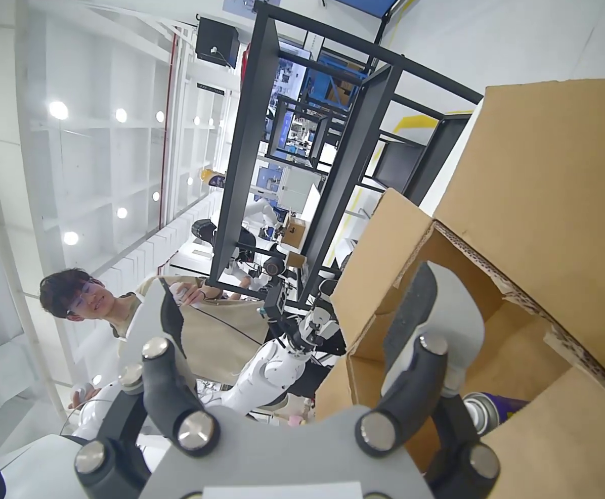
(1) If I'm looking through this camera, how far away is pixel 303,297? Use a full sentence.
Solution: The depth of pixel 303,297 is 85.2 centimeters.
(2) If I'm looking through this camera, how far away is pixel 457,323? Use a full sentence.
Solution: The depth of pixel 457,323 is 7.5 centimeters.
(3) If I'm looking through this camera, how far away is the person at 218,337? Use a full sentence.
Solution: The depth of the person at 218,337 is 86.9 centimeters.
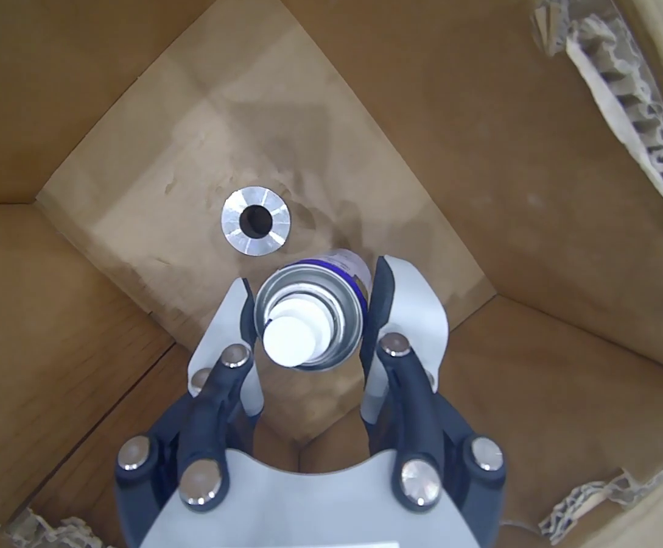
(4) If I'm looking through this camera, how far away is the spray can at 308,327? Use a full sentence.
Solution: The depth of the spray can at 308,327 is 9.5 centimeters.
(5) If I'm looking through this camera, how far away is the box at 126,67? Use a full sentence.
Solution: The depth of the box at 126,67 is 16.5 centimeters.
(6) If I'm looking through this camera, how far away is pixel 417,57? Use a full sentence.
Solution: The depth of pixel 417,57 is 11.7 centimeters.
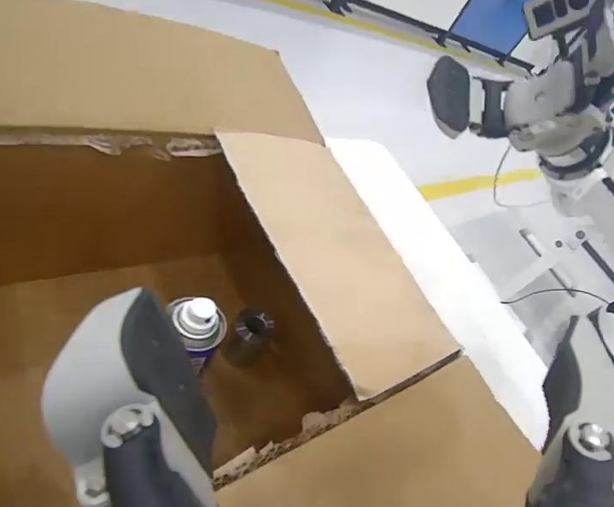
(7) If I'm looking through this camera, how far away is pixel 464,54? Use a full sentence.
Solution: The depth of pixel 464,54 is 395.5 centimeters.
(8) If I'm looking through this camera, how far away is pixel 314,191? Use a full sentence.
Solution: The depth of pixel 314,191 is 35.3 centimeters.
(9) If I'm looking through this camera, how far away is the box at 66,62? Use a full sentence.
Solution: The depth of the box at 66,62 is 30.6 centimeters.
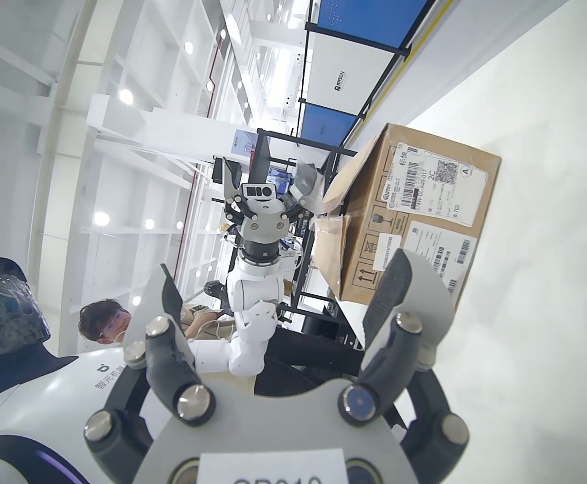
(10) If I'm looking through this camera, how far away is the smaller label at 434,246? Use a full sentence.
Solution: The depth of the smaller label at 434,246 is 29.8 centimeters.
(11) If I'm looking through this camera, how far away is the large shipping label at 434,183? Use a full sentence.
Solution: The depth of the large shipping label at 434,183 is 29.1 centimeters.
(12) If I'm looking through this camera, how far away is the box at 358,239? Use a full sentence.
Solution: The depth of the box at 358,239 is 30.1 centimeters.
